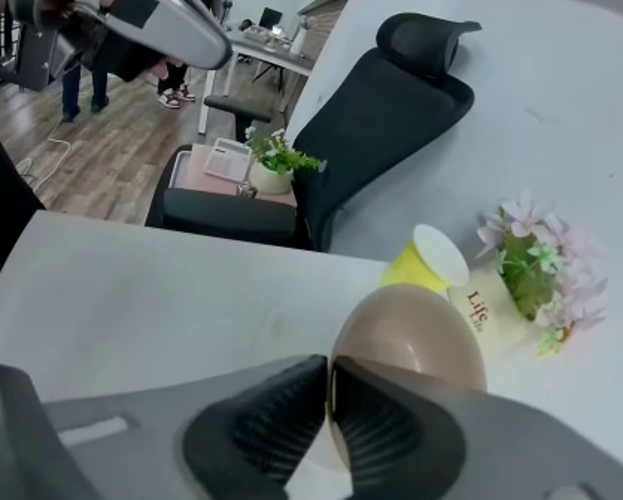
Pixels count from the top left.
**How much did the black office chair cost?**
Can't tell from the photo

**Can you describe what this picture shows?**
A gripper reaches over a white table toward a rounded beige object beside a yellow cup and a pot of pink flowers, with a black office chair holding a tray and a small plant behind, and people standing in the background.

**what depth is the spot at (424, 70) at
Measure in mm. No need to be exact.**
Maybe 385mm.

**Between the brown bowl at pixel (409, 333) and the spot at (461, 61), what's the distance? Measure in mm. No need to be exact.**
They're about 653mm apart.

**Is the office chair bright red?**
No, it's black

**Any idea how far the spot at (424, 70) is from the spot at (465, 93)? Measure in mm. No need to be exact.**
About 133mm, straight-line.

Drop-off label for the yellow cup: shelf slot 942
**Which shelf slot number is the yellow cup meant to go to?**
Slot 942

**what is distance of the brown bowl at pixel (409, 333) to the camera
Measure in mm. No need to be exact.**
Estimated at 133mm.

